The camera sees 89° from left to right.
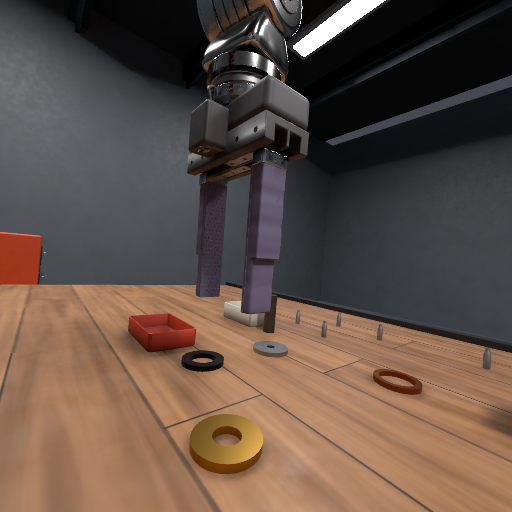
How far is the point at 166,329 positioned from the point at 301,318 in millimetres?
426

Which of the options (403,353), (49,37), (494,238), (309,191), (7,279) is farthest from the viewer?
(309,191)

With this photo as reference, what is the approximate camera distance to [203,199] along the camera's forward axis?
0.27 meters

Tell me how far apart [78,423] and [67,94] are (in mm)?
4965

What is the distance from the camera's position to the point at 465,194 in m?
5.20

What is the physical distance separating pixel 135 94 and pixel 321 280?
617.7 cm

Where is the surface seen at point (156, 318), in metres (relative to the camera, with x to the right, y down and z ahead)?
(-0.223, 0.140, 0.586)

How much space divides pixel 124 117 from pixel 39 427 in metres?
5.02

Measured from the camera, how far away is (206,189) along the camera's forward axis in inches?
10.61

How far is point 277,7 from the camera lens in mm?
219

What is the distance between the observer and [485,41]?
386.9 cm

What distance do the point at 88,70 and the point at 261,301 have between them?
524.9 cm

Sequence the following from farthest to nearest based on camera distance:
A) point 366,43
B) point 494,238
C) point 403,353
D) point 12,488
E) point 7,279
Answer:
point 494,238, point 366,43, point 7,279, point 403,353, point 12,488

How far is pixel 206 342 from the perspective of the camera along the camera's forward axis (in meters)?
0.53

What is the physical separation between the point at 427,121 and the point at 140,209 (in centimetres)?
634.1

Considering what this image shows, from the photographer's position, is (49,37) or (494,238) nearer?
(49,37)

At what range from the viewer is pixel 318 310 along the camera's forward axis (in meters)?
1.00

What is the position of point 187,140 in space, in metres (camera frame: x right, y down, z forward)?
(-1.285, -2.166, 4.906)

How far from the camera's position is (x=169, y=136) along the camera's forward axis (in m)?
4.69

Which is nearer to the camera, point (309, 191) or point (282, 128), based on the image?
point (282, 128)

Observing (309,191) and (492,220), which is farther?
(309,191)

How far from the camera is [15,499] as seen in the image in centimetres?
17.6

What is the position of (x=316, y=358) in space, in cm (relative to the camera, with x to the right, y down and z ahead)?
(11.3, 19.1, 48.8)
